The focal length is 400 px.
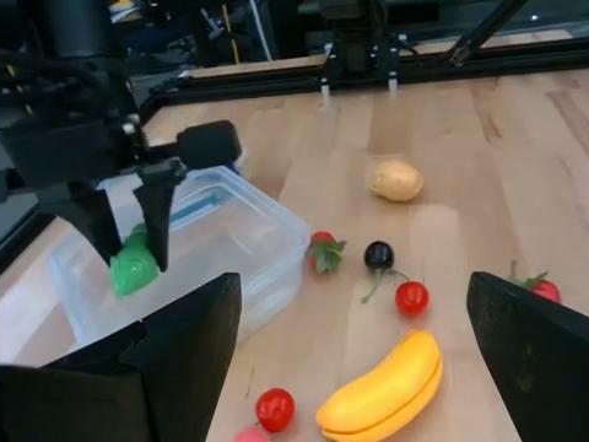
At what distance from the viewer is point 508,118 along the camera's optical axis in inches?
19.32

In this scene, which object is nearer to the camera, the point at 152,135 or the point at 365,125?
the point at 365,125

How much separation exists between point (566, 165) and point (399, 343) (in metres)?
0.29

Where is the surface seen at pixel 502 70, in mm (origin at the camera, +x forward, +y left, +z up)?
(583, -312, 226)

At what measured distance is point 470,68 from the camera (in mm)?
589

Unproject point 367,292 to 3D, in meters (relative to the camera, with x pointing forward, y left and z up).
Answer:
(0.323, -0.060, -0.059)

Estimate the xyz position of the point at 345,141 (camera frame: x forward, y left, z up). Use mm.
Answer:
(516, -67, 103)

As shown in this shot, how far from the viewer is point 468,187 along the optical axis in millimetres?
402

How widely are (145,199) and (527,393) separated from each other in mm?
264

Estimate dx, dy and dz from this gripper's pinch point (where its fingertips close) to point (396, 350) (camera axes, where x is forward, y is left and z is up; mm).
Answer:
(144, -52, -63)

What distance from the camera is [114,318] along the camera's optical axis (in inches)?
13.78

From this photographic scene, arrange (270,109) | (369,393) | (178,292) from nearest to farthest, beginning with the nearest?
(369,393), (178,292), (270,109)

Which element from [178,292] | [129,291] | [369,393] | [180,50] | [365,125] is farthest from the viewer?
[180,50]

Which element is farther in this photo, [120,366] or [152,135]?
[152,135]

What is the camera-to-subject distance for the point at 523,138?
1.482 ft

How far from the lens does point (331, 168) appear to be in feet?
1.55

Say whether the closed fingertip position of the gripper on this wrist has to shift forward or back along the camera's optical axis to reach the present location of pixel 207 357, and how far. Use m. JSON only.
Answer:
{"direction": "back", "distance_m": 0.021}

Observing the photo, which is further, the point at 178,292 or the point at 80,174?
the point at 178,292

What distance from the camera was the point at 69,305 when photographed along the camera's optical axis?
27.5cm

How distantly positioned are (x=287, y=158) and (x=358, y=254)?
0.649 ft

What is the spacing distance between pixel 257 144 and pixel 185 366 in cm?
49.5

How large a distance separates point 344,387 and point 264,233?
7.56 inches

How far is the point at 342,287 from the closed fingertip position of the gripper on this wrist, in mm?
228

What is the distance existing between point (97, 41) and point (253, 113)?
38.4cm

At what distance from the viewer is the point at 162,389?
6.8cm

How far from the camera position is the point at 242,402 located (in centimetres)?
27.1

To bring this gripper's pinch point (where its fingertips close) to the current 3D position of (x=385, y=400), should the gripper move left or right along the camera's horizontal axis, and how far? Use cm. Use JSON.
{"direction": "right", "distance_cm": 3.8}
